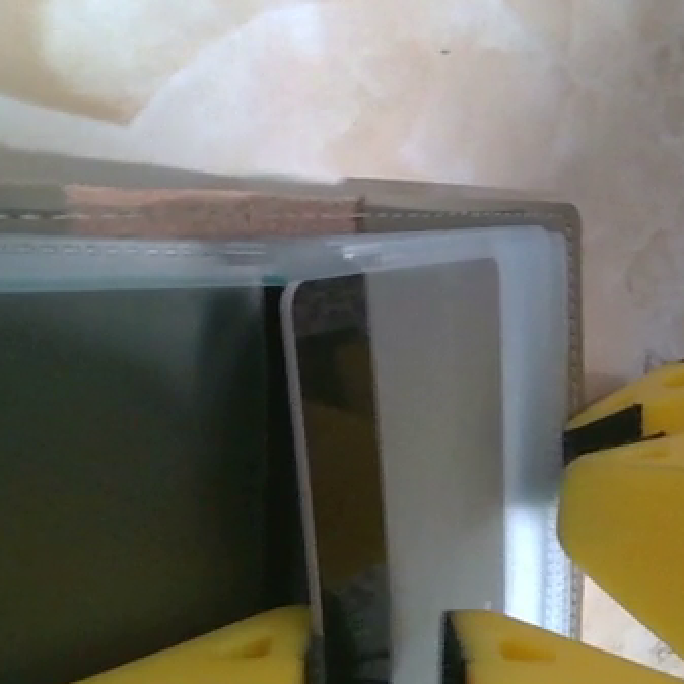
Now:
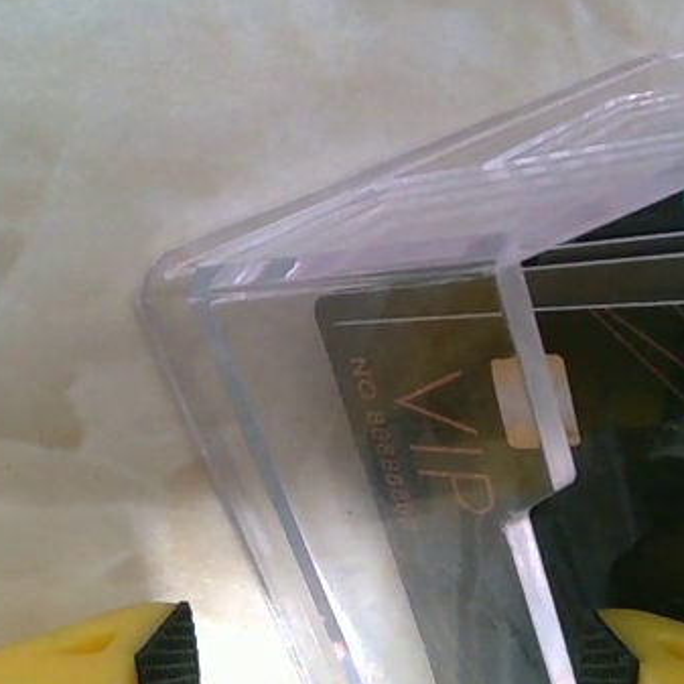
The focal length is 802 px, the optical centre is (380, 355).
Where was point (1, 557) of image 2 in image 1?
out of view
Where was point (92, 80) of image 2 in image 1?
out of view
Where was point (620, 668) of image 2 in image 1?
on the gripper
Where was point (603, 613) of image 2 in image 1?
on the gripper
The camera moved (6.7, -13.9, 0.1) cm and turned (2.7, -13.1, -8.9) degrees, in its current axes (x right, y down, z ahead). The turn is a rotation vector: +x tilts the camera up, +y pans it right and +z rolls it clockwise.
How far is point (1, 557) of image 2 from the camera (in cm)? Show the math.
Match in image 1: out of view, so can't triangulate
Depth ≈ 9.0 cm
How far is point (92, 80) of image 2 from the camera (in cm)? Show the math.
Match in image 1: out of view, so can't triangulate
Depth ≈ 8.8 cm
